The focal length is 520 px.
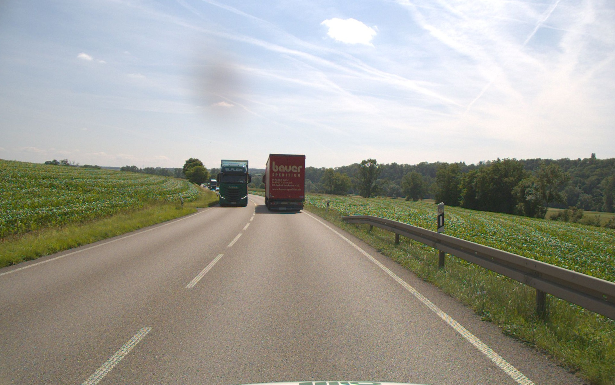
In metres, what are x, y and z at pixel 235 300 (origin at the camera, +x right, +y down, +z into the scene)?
(-1.06, 1.46, 7.13)

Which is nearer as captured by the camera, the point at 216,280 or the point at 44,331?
the point at 44,331

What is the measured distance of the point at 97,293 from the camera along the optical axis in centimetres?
768

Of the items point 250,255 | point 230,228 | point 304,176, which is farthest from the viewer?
point 304,176

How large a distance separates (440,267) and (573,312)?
361 cm

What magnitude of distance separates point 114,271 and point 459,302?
20.8 ft

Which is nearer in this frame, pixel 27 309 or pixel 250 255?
pixel 27 309

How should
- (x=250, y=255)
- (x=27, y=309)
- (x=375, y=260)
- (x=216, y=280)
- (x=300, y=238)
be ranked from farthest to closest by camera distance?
(x=300, y=238) → (x=250, y=255) → (x=375, y=260) → (x=216, y=280) → (x=27, y=309)

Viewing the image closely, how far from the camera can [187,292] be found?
25.3ft

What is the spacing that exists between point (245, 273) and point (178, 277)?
3.92 ft

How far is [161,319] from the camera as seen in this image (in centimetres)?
617

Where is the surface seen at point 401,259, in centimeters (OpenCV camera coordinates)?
(193, 144, 1119)

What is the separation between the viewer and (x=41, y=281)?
8618mm

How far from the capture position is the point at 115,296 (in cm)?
748

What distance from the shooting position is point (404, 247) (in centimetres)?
1269

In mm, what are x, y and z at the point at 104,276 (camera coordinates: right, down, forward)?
(-3678, 1456, 9141)

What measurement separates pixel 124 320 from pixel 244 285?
104 inches

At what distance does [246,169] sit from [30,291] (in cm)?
3978

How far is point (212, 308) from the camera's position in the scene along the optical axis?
660cm

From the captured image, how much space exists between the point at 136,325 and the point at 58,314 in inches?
52.3

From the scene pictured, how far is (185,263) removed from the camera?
1082cm

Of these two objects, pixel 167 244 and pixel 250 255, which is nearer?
pixel 250 255

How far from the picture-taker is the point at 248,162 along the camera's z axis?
50.1 meters
